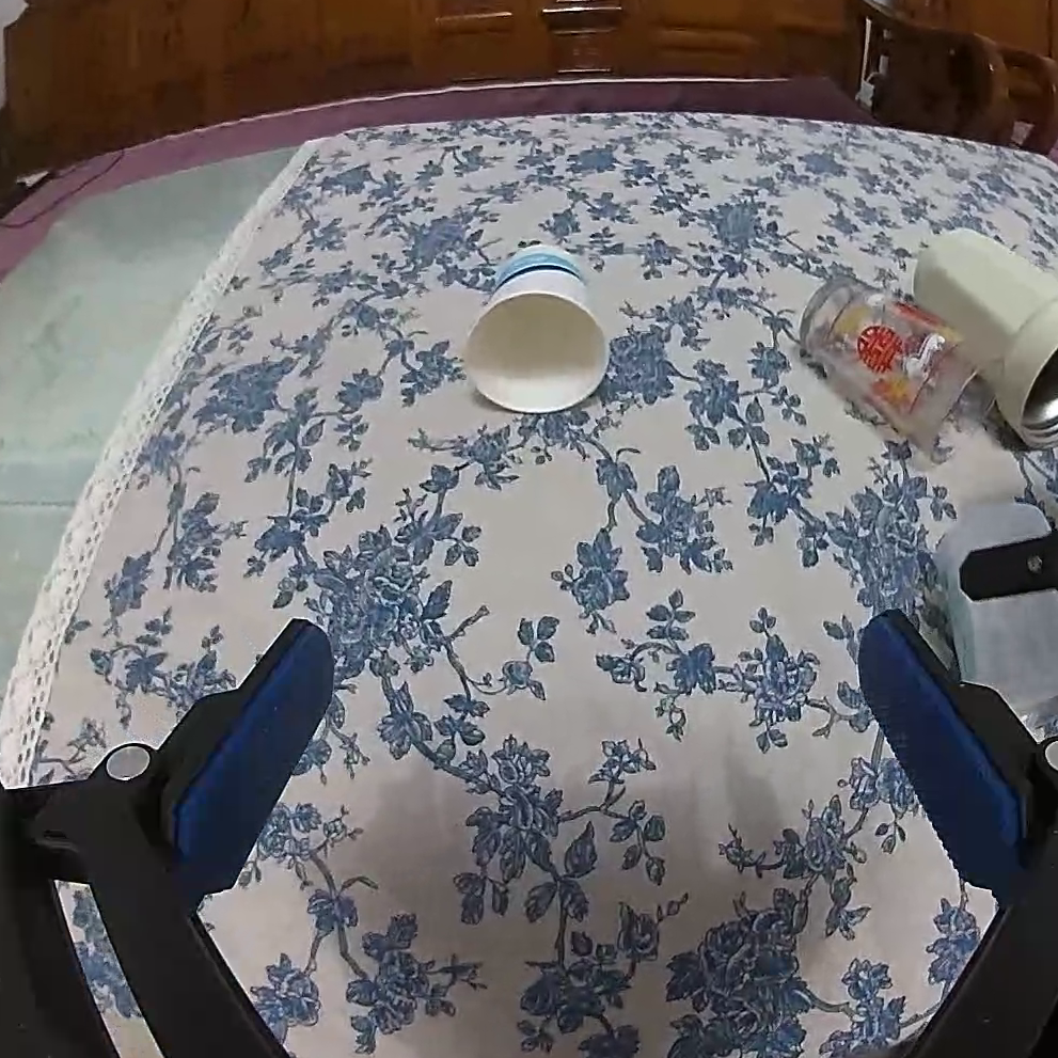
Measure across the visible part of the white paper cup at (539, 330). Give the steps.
Real size ≈ 6.5 cm
Endpoints: (485, 307), (607, 360)
Size in the image = √((607 − 485)² + (360 − 307)²) = 133 px
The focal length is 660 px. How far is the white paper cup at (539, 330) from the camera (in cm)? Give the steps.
Distance from the camera = focal length × real size / size in the image = 660 × 6.5 / 133 = 32.3 cm
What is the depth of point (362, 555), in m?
0.276
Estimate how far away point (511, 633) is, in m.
0.251
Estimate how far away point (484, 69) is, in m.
1.175
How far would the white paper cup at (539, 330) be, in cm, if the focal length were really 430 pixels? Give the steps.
Distance from the camera = focal length × real size / size in the image = 430 × 6.5 / 133 = 21.0 cm
